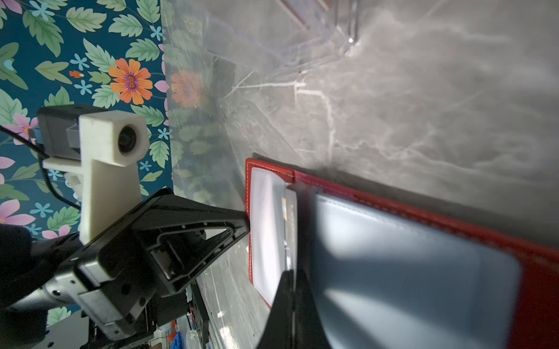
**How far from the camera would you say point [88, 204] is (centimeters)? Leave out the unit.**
12.6

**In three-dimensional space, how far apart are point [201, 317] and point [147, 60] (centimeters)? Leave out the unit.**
59.8

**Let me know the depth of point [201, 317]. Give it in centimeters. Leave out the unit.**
33.5

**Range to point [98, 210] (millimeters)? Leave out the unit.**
132

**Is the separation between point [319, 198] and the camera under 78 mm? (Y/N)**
N

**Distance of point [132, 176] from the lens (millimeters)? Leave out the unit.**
155

